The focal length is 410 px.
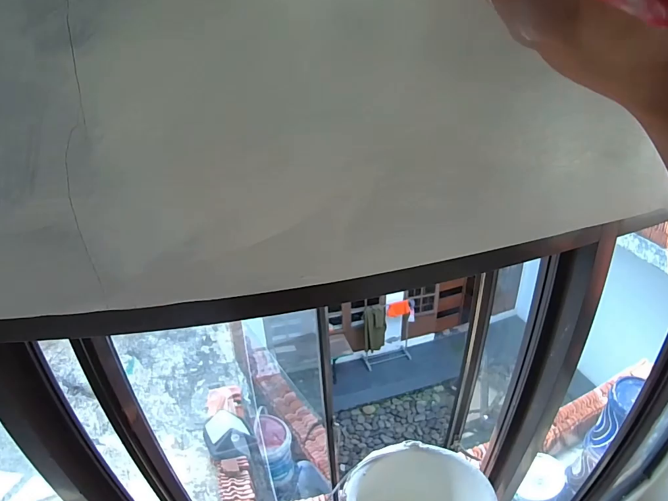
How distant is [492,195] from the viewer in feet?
0.99

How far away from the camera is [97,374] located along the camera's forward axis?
17.14 inches

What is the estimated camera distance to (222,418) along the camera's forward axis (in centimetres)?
246.0

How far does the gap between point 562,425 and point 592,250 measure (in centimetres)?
289.2

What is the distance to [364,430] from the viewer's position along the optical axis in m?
6.88

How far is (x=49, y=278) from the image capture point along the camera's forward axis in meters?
0.24

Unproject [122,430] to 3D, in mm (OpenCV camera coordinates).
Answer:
(-299, 264, 481)

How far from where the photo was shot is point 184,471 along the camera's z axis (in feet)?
8.15

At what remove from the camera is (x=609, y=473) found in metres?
1.19

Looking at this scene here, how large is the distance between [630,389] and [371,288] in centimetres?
209.6

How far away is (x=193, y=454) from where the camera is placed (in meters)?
2.62

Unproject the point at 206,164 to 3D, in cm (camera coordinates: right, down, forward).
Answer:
(-7.8, -5.1, 23.6)

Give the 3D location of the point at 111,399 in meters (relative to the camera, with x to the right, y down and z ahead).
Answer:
(-0.293, 0.204, 0.455)

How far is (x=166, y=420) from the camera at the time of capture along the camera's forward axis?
2.95 metres
